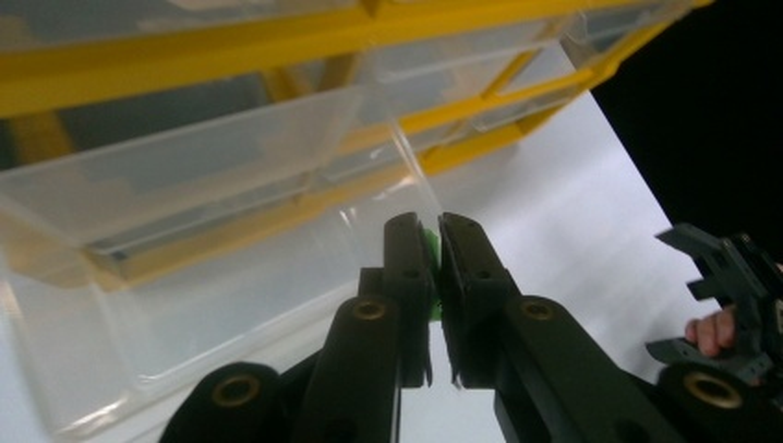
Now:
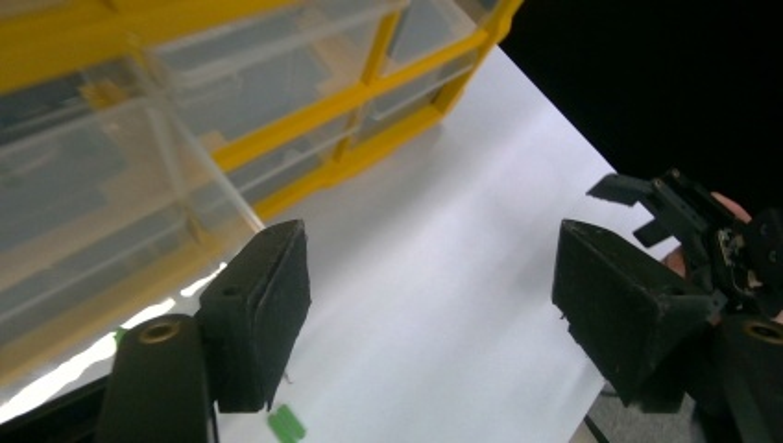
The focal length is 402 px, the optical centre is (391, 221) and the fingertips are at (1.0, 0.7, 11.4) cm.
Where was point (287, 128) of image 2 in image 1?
[412, 122]
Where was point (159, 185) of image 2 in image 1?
[307, 154]
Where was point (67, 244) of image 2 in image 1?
[229, 185]
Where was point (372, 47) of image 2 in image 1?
[501, 72]
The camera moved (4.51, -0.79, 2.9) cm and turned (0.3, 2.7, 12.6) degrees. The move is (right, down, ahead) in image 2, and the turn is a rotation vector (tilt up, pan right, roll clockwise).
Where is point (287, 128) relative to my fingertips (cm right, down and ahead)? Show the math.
In image 1: (412, 122)
Lens distortion: small
Corrected for the turn = (412, 122) rotated by (-0.3, -2.7, -12.6) degrees = (371, 124)
Shift in x = 371 − 287 = 84 px
Pixels from centre = 371 − 391 = -20 px
Depth = (focal length × move right − pixels from centre × move ahead) ÷ shift = (402 × 4.51 − (-20) × 2.9) ÷ 84 = (1813.02 − (-58)) ÷ 84 = 1871.02 ÷ 84 = 22.3 cm
Right of the camera = (x − centre x) × depth ÷ focal length = (287 − 391) × 22.3 ÷ 402 = -5.8 cm
Down from the camera = (y − centre y) × depth ÷ focal length = (128 − 221) × 22.3 ÷ 402 = -5.2 cm
Offset = (right, down, depth) − fingertips = (-5.8, -5.2, 22.3) − (1.0, 0.7, 11.4) = (-6.8, -5.9, 10.9) cm
Between the fingers? no
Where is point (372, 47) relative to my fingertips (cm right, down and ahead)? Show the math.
In image 1: (501, 72)
Lens distortion: small
Corrected for the turn = (501, 72) rotated by (-0.3, -2.7, -12.6) degrees = (447, 58)
Shift in x = 447 − 372 = 75 px
Pixels from centre = 447 − 391 = 56 px
Depth = (focal length × move right − pixels from centre × move ahead) ÷ shift = (402 × 4.51 − 56 × 2.9) ÷ 75 = (1813.02 − 162.4) ÷ 75 = 1650.62 ÷ 75 = 22.0 cm
Right of the camera = (x − centre x) × depth ÷ focal length = (372 − 391) × 22.0 ÷ 402 = -1.0 cm
Down from the camera = (y − centre y) × depth ÷ focal length = (47 − 221) × 22.0 ÷ 402 = -9.5 cm
Offset = (right, down, depth) − fingertips = (-1.0, -9.5, 22.0) − (1.0, 0.7, 11.4) = (-2.0, -10.2, 10.6) cm
Between the fingers? no
